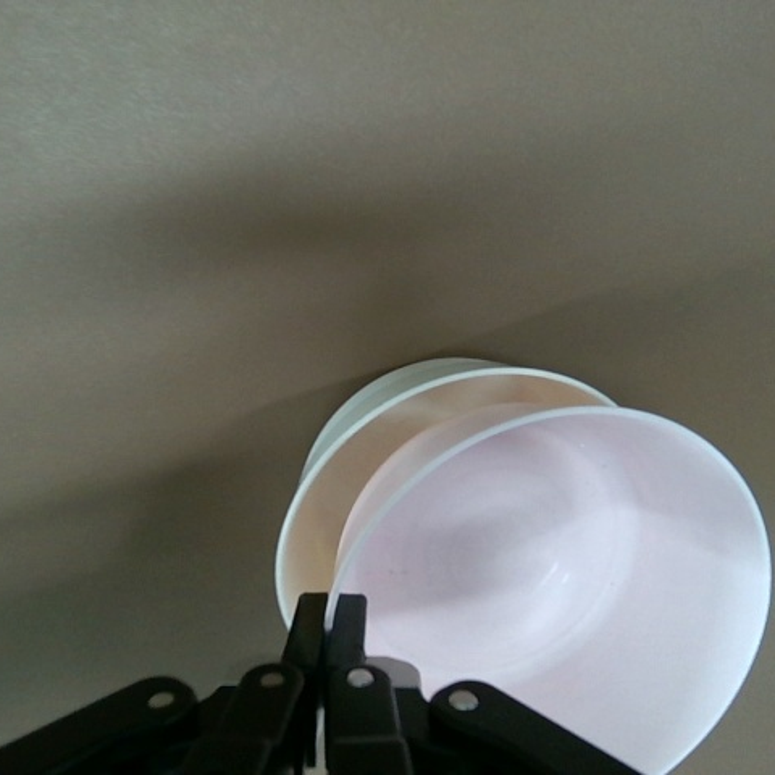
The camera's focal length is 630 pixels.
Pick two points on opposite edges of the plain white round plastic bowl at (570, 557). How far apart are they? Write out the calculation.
True size ≈ 11.1 cm
Opposite edges: (364, 491), (760, 634)
Size in pixels = √((760 − 364)² + (634 − 491)²) = 421 px
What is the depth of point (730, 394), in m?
0.244
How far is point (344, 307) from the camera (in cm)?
20.0
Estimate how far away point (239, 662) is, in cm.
23.9
